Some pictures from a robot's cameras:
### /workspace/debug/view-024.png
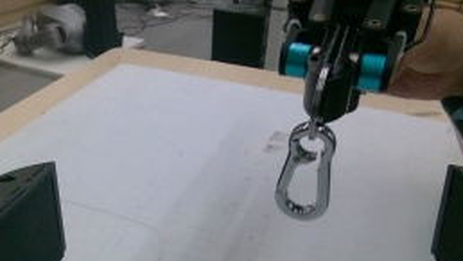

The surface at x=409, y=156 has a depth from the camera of 47 cm.
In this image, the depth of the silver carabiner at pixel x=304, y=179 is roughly 41 cm.
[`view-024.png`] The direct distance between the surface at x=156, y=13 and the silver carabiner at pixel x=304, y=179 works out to 319 cm.
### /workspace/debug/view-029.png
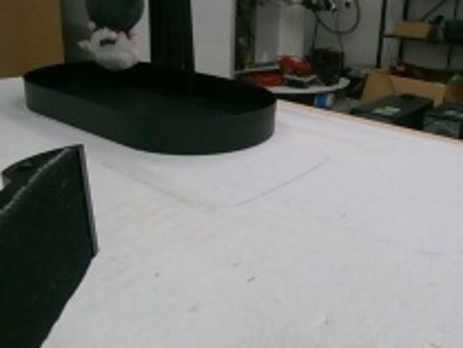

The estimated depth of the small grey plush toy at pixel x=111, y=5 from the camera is 52 cm.
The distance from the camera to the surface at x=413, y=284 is 22 cm.
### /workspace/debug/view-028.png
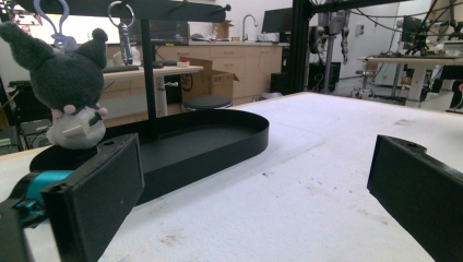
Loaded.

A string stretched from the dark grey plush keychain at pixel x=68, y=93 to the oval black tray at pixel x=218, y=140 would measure 20 cm.
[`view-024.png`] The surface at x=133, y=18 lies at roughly 319 cm from the camera.
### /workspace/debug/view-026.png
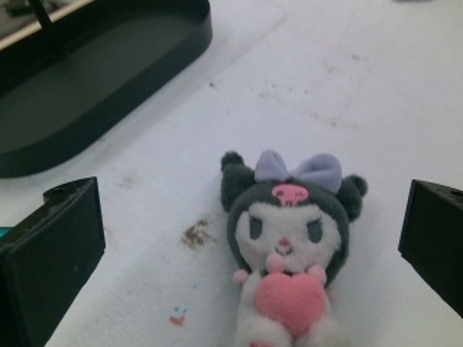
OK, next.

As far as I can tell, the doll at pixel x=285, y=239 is 15 cm from the camera.
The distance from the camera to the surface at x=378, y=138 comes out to 25 cm.
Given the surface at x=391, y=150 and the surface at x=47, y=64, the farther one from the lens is the surface at x=47, y=64.
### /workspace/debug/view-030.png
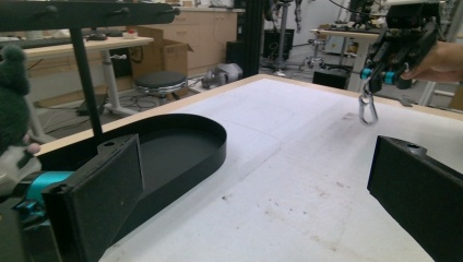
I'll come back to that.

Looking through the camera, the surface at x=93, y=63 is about 177 cm away.
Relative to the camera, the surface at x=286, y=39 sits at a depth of 399 cm.
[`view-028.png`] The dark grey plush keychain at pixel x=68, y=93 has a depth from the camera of 23 cm.
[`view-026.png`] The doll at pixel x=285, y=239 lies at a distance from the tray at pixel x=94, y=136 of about 19 cm.
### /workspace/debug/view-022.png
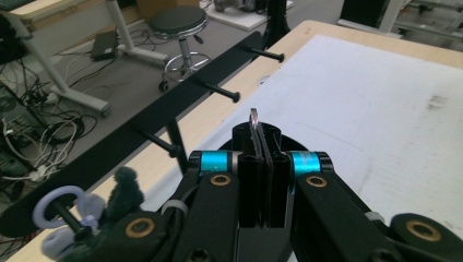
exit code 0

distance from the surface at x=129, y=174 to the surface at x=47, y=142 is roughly 143 cm
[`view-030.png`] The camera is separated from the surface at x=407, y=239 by 22 cm.
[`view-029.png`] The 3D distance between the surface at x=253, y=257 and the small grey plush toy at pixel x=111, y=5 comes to 38 cm.
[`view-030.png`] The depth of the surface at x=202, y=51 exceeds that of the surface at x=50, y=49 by 205 cm.
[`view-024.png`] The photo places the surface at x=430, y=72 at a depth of 28 cm.
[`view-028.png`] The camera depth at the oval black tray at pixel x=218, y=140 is 36 cm.
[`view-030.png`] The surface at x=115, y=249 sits 21 cm from the camera.
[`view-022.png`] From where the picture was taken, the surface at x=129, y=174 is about 18 cm away.
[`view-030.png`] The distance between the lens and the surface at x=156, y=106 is 221 cm.
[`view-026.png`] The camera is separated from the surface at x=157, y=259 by 20 cm.
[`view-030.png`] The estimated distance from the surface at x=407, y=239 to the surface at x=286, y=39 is 418 cm.
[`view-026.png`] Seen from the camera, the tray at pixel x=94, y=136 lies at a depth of 26 cm.
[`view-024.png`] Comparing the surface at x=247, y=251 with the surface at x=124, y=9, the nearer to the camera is the surface at x=247, y=251.
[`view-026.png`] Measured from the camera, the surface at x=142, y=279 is 19 cm away.
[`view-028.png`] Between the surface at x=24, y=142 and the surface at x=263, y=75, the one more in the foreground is the surface at x=24, y=142.
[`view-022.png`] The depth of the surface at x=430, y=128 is 39 cm.
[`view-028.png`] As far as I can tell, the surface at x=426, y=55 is 185 cm from the camera.
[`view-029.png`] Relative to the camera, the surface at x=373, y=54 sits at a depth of 330 cm.
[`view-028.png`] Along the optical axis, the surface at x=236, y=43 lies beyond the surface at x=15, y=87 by 100 cm.
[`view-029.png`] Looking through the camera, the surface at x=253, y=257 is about 25 cm away.
